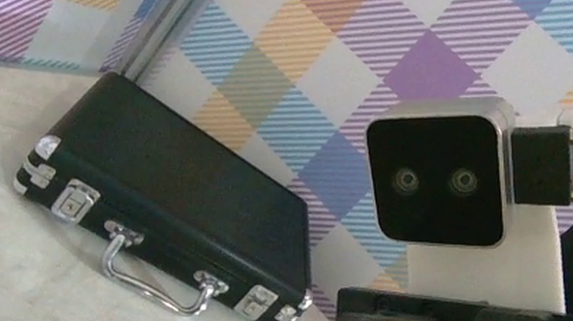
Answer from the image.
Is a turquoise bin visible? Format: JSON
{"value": false}

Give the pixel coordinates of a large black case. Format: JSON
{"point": [168, 195]}

